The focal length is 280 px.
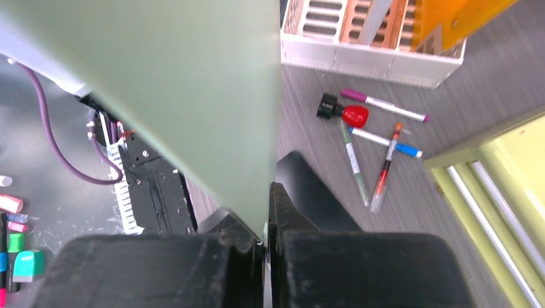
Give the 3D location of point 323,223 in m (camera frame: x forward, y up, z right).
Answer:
(0.440, -0.109, 0.078)

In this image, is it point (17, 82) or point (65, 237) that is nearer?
point (65, 237)

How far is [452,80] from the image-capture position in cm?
43.8

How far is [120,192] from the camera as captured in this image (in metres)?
0.506

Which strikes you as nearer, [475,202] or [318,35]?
[475,202]

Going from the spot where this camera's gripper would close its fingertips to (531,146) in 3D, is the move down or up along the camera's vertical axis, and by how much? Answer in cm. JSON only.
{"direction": "up", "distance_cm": 2.4}

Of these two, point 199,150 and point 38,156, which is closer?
point 199,150

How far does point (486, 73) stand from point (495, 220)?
23.7cm

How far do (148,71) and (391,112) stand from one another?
453mm

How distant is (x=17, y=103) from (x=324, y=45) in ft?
2.080

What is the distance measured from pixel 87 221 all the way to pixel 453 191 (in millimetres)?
617

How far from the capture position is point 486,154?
264 millimetres

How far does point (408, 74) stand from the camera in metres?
0.425

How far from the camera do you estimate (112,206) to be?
505mm

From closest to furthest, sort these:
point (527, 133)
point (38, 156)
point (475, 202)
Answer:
1. point (527, 133)
2. point (475, 202)
3. point (38, 156)

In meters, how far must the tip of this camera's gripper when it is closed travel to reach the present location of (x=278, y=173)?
0.315

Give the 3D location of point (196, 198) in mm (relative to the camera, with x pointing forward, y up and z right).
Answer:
(484, -76, -136)

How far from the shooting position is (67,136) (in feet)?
1.779

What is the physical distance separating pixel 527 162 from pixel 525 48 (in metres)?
0.297

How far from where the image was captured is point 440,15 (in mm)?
365

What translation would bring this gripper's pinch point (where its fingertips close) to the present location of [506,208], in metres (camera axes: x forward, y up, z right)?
(0.133, -0.038, 0.242)

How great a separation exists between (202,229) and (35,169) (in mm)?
370

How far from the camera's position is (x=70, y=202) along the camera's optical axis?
0.521m

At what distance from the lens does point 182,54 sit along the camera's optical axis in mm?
61

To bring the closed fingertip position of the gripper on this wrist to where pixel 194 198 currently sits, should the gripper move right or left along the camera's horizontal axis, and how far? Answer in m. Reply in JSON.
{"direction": "left", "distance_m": 0.136}

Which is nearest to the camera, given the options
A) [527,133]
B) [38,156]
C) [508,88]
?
[527,133]

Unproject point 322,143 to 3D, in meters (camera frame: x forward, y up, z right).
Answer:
(0.460, 0.019, 0.080)
